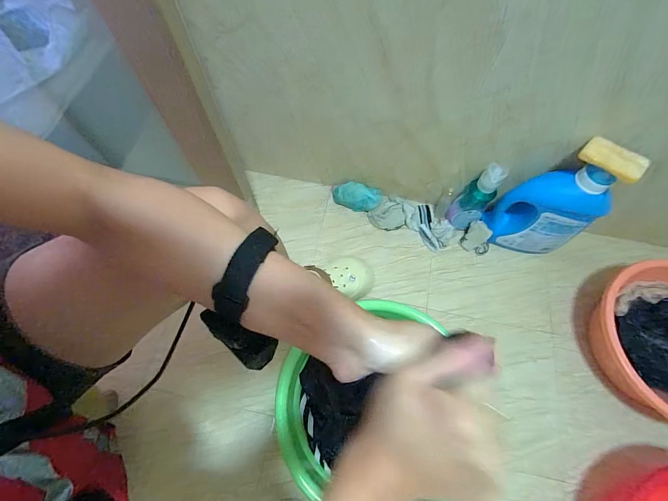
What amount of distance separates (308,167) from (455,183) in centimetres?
37.8

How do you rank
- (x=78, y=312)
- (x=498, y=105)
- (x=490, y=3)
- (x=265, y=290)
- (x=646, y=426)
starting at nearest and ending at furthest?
(x=265, y=290), (x=78, y=312), (x=490, y=3), (x=498, y=105), (x=646, y=426)

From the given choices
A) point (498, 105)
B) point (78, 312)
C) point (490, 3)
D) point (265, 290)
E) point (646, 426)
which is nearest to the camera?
point (265, 290)

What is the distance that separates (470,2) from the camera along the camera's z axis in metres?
0.459

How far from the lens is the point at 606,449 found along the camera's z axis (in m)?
0.652

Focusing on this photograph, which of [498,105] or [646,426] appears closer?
[498,105]

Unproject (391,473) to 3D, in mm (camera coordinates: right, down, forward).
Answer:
(34, 132, 192)

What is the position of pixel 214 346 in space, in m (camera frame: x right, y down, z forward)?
(-0.266, 0.216, 0.726)

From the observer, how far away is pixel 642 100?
0.504 metres

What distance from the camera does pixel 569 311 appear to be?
0.766 metres

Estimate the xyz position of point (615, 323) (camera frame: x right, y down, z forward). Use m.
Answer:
(0.594, 0.153, 0.683)

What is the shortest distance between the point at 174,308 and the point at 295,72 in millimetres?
495

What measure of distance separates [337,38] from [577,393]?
2.799 feet

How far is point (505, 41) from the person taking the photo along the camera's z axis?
498 millimetres

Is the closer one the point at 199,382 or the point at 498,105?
the point at 498,105

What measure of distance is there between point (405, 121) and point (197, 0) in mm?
425

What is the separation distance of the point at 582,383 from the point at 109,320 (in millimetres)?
877

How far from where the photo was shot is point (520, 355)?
0.725m

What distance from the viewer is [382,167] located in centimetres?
81.4

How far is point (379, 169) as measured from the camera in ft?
2.703

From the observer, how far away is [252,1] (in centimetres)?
53.1

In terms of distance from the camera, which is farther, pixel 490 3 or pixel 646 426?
pixel 646 426

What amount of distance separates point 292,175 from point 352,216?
0.210 meters
